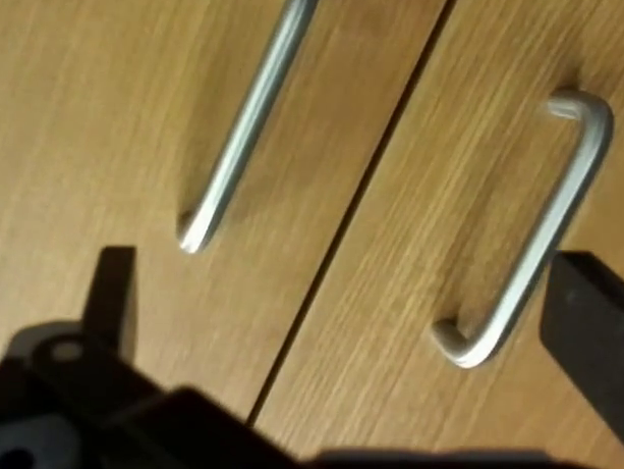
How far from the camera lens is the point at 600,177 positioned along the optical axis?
0.954 ft

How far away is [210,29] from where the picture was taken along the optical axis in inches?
9.93

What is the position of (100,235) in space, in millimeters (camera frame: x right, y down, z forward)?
(-76, 0, 261)

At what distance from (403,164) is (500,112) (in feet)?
0.128

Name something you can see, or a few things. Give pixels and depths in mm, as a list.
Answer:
- cabinet pull handle [252,107]: 230 mm

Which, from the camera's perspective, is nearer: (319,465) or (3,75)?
(319,465)

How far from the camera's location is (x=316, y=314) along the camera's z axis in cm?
28.3

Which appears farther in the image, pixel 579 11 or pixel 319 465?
pixel 579 11

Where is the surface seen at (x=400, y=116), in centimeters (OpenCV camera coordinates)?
(3.1, -4.2, 27.2)

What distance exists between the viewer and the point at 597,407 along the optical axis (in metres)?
0.150

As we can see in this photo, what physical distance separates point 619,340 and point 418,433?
17.1 centimetres

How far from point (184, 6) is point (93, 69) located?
3.8 cm

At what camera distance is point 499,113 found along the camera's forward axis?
0.913 feet

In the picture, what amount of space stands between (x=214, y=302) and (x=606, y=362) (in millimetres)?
156

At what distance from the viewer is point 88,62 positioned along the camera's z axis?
0.810ft

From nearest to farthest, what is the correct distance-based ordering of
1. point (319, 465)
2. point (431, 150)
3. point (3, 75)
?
1. point (319, 465)
2. point (3, 75)
3. point (431, 150)

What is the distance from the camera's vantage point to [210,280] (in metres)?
0.273

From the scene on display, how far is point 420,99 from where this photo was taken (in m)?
0.272
